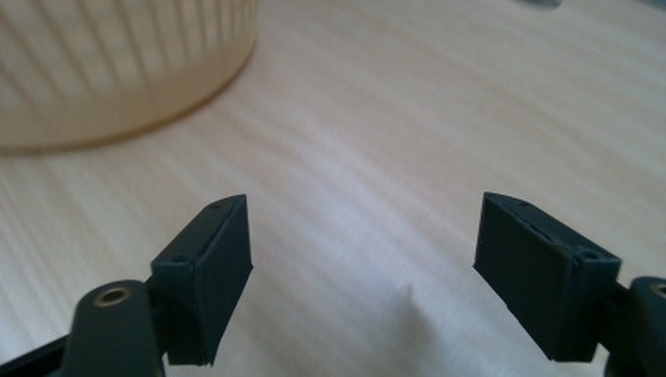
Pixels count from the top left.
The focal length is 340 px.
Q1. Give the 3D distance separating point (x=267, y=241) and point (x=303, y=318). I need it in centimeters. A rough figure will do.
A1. 3

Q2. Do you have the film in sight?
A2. No

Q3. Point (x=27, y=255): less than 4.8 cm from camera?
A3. No

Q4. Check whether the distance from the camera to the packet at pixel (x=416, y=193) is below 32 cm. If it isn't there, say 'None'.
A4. None

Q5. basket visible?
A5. Yes

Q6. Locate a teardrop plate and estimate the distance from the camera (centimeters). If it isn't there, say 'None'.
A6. None

